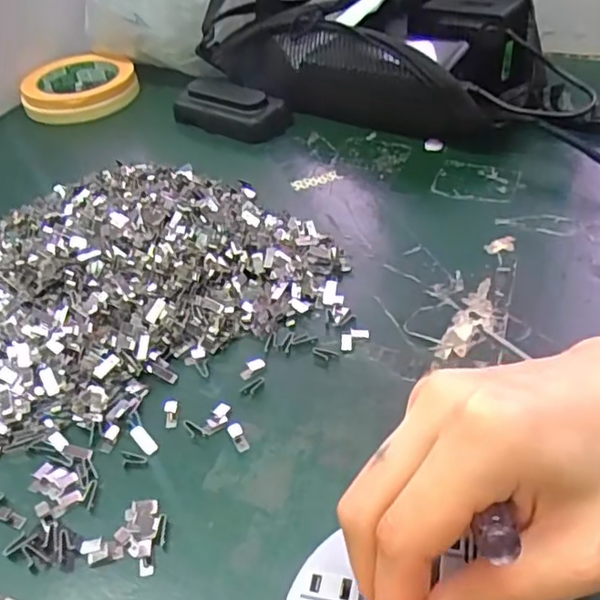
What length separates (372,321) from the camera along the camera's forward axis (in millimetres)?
348

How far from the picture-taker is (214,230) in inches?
15.70

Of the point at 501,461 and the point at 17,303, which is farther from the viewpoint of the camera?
the point at 17,303

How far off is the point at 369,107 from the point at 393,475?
1.219ft

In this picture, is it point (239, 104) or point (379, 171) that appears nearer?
point (379, 171)

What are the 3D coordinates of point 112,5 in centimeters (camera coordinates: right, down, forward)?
(-17.4, -27.4, 58.3)

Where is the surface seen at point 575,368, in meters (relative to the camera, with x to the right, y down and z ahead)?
(0.092, 0.023, 0.208)

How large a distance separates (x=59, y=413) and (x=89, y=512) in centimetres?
6.0

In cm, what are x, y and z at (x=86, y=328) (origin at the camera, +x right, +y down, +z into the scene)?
(-11.7, 1.6, 34.3)

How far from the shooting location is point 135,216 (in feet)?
1.34

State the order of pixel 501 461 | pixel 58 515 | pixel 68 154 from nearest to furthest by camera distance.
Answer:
pixel 501 461 → pixel 58 515 → pixel 68 154

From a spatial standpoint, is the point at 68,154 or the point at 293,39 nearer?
the point at 293,39

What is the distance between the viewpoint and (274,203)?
0.45 metres

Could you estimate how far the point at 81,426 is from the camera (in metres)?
0.31

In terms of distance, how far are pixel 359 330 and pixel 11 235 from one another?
9.93 inches

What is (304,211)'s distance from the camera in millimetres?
431

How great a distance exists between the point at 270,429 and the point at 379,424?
5.3cm

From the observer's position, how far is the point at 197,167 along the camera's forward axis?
54.7 cm

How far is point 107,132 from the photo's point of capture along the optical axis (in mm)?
610

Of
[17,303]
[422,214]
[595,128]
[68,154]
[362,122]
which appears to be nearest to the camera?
[17,303]

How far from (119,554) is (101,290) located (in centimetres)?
15.5

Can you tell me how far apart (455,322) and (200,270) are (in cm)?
15.0

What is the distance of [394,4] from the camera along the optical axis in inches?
21.21
